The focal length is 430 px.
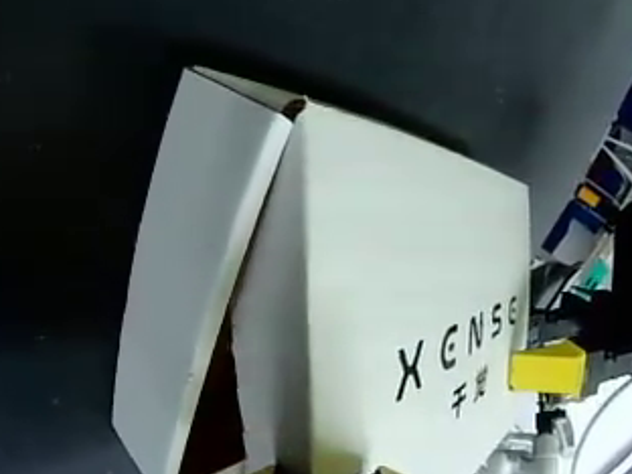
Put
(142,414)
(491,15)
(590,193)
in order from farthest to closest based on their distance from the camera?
(590,193)
(491,15)
(142,414)

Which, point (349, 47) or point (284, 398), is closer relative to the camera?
point (284, 398)

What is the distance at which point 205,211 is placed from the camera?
0.098 meters

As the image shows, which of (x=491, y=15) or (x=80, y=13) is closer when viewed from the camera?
(x=80, y=13)

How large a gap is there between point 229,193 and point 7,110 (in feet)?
0.188

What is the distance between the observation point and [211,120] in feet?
0.318

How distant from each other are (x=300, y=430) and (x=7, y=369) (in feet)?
0.315

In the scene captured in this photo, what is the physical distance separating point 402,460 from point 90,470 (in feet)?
0.471

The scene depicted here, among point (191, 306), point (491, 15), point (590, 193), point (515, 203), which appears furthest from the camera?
point (590, 193)

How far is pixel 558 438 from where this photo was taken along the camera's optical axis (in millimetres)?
1169

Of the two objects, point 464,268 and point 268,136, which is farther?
point 464,268

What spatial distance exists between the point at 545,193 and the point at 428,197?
383mm

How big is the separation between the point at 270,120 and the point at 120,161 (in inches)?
1.82

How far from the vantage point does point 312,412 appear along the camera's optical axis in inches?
3.54

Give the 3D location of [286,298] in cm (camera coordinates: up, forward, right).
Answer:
(-1.3, 9.2, -0.6)

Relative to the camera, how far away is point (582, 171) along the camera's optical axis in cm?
53.9

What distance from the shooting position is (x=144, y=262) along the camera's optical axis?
0.119 meters

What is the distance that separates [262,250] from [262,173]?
0.057 feet

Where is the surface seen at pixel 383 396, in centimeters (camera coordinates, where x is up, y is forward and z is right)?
(-4.2, 10.8, 1.8)

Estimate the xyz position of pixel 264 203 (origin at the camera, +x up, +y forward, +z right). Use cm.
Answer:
(0.8, 9.4, -1.1)

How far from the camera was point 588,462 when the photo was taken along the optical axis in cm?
370.1

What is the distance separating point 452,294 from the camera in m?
0.141

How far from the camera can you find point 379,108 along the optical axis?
167 mm
